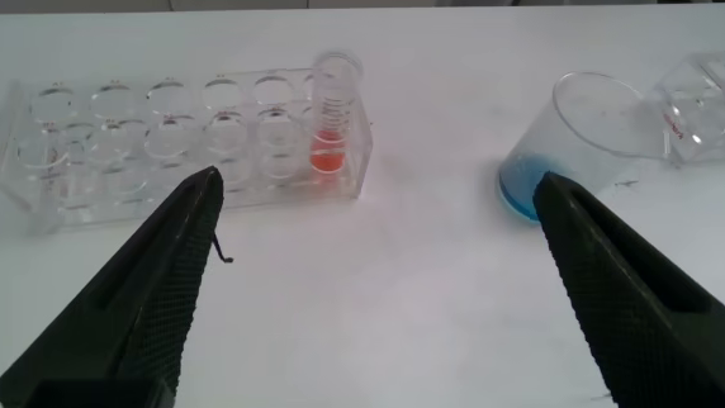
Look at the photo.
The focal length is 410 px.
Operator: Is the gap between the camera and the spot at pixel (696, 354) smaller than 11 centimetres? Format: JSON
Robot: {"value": true}
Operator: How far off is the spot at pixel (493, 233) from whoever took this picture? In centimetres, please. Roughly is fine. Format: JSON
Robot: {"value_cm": 34}
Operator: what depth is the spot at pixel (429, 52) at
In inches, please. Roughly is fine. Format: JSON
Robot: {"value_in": 17}
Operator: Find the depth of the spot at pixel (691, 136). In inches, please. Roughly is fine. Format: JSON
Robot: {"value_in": 16}
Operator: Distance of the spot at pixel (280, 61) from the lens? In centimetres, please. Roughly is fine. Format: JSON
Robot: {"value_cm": 40}
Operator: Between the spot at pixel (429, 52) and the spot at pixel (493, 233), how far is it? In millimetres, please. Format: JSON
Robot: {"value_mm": 214}
